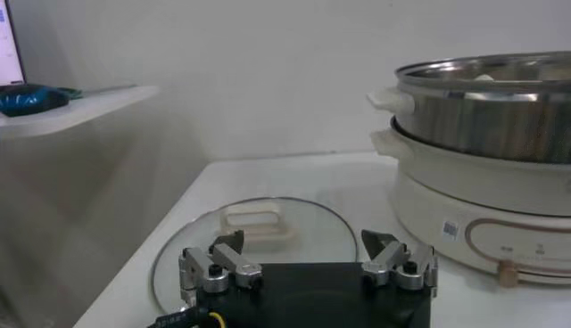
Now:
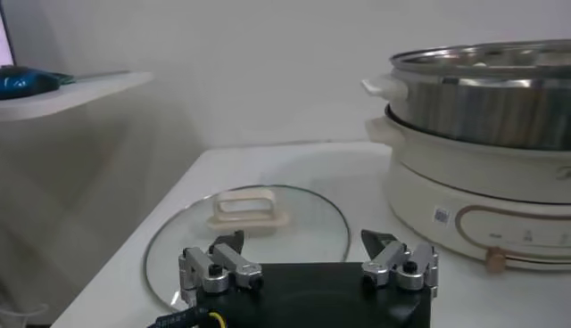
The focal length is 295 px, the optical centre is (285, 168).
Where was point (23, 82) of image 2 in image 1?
[34, 99]
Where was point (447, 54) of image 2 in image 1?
[452, 66]
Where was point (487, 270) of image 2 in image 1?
[499, 284]
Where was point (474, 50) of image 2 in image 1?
[479, 62]
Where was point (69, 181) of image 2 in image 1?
[75, 194]
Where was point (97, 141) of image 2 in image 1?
[104, 154]
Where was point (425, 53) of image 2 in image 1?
[430, 66]
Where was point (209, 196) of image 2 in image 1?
[215, 209]
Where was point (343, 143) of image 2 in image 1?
[347, 154]
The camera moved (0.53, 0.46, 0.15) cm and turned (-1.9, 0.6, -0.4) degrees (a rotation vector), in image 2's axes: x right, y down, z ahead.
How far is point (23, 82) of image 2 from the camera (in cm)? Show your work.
Match in image 1: (34, 99)
Lens distortion: small
Without the rotation = (34, 99) rotated by (1.9, -0.6, 0.4) degrees = (27, 86)
Shift in x = 27 - 23 = 4 px, too small to triangulate
Estimated depth ~ 38.2 cm
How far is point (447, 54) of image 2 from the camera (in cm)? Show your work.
Match in image 1: (452, 66)
Lens distortion: small
Without the rotation = (452, 66) rotated by (1.9, -0.6, 0.4) degrees = (451, 57)
Shift in x = 451 - 447 = 4 px, too small to triangulate
Estimated depth ~ 45.4 cm
